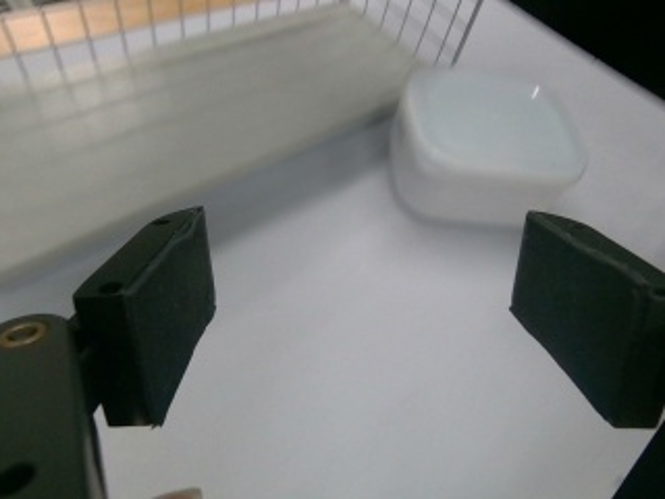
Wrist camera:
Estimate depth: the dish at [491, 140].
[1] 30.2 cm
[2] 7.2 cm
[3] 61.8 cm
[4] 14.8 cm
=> 1
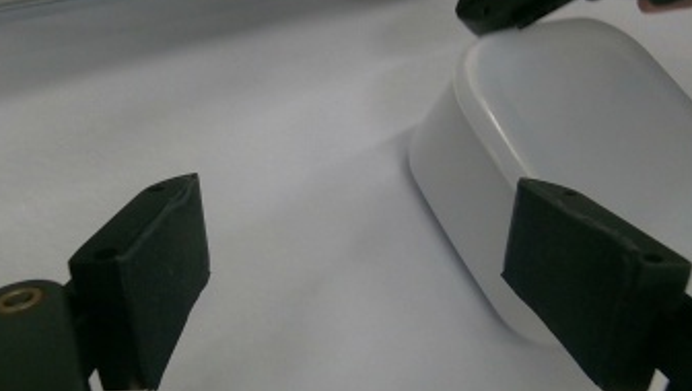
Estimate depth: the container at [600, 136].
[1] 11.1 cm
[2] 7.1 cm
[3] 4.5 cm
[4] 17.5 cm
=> 4
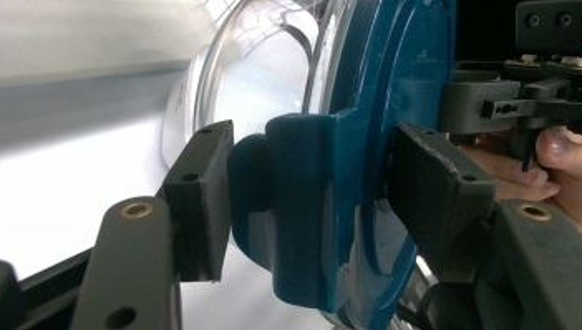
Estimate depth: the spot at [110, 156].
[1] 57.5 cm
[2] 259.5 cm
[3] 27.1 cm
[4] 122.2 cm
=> 3
